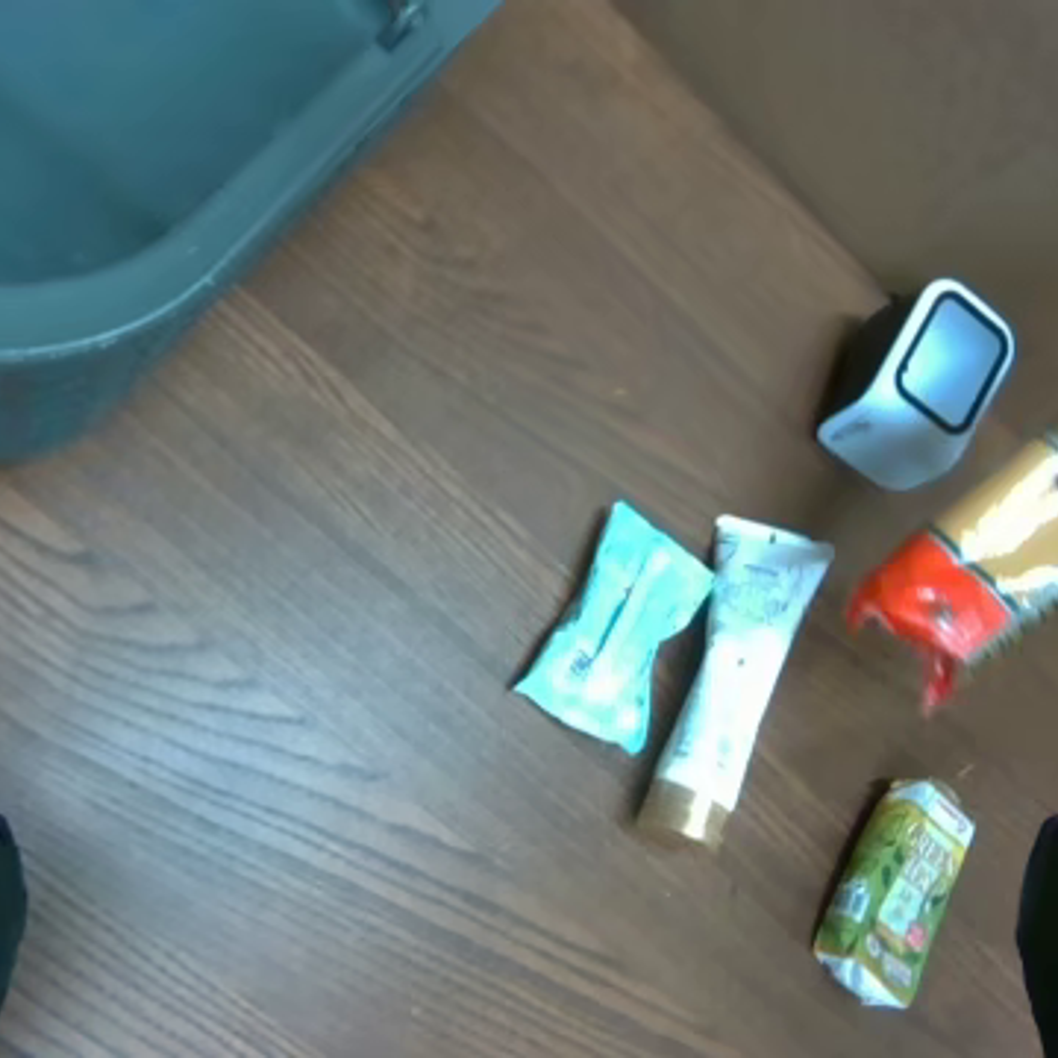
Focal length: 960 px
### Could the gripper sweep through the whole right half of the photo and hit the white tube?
Yes.

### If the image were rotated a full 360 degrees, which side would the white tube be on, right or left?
Right.

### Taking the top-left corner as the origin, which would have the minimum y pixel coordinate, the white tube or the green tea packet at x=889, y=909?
The white tube.

